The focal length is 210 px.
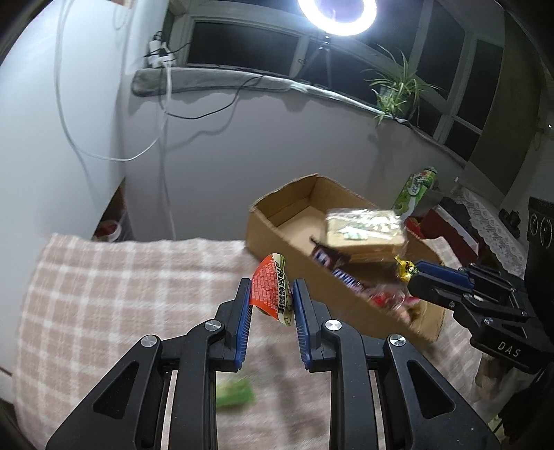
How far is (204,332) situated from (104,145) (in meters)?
0.544

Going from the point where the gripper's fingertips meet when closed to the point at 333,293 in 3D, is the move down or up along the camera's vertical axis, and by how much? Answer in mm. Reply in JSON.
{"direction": "down", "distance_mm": 28}

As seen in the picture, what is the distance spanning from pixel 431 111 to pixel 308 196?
2053 millimetres

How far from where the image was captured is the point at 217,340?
7.4 cm

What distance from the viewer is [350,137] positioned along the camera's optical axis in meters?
0.636

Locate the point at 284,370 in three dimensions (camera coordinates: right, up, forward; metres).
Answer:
(0.011, -0.133, 0.171)

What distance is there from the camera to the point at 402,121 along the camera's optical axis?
61.0 centimetres

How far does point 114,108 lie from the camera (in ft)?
1.209

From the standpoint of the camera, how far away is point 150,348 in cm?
6.1

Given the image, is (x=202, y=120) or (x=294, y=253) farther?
(x=202, y=120)

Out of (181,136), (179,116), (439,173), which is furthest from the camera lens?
(439,173)

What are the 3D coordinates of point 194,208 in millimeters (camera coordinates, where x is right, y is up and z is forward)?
(-268, 76, 692)

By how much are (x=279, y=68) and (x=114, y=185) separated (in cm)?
116.7

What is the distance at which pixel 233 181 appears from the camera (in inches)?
25.97

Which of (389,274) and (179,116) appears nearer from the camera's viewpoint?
(389,274)

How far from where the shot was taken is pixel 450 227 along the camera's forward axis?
2.118 feet

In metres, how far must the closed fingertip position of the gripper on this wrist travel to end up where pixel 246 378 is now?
0.105

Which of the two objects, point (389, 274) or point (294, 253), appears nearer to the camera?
point (294, 253)

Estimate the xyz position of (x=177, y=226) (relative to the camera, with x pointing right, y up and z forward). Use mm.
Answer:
(-350, 14, 725)

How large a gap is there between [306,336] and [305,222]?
0.876 ft

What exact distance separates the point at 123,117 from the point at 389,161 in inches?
37.17

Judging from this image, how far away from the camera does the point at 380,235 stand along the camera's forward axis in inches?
9.41

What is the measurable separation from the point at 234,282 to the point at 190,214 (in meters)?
0.545

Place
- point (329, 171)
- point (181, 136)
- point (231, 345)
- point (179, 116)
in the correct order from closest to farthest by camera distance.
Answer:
point (231, 345) → point (179, 116) → point (181, 136) → point (329, 171)

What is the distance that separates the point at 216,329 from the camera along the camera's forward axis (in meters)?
0.076

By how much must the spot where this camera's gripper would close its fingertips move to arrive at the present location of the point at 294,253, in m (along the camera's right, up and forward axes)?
(0.022, 0.011, 0.081)

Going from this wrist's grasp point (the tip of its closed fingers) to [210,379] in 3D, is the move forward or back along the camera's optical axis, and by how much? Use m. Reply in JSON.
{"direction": "back", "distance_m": 0.076}
